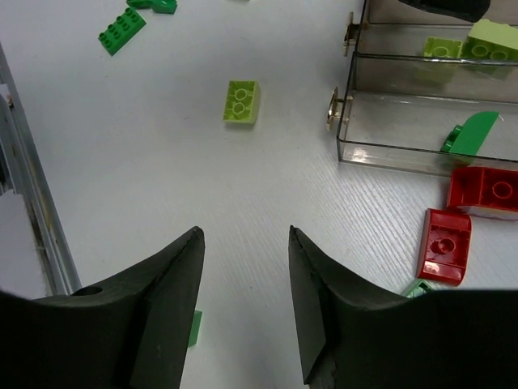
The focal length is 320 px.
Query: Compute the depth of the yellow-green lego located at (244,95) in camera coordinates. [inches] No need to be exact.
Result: 14 in
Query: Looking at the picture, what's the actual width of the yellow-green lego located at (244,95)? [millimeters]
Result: 35 mm
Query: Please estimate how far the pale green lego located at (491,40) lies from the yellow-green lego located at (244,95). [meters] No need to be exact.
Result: 0.23 m
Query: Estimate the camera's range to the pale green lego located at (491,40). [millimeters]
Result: 271 mm
